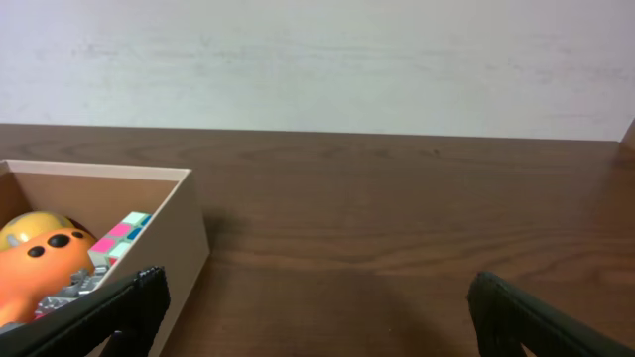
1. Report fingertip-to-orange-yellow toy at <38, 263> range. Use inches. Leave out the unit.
10.1
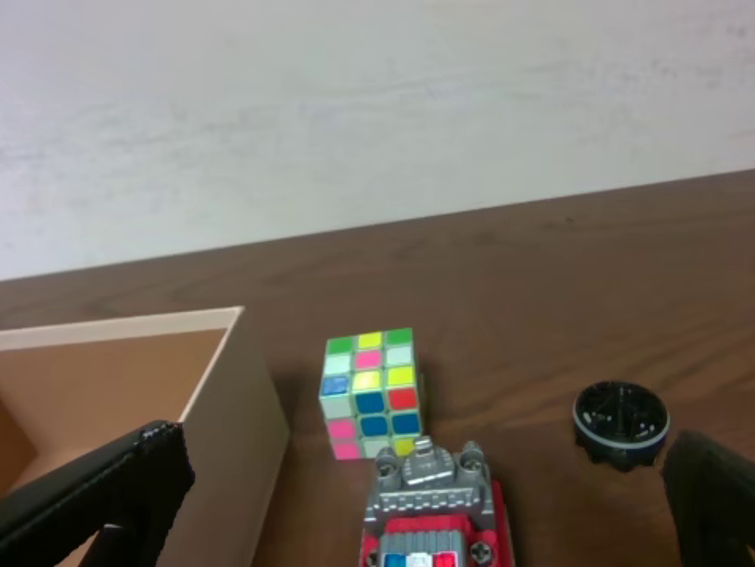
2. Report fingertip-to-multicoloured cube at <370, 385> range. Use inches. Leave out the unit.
7.6
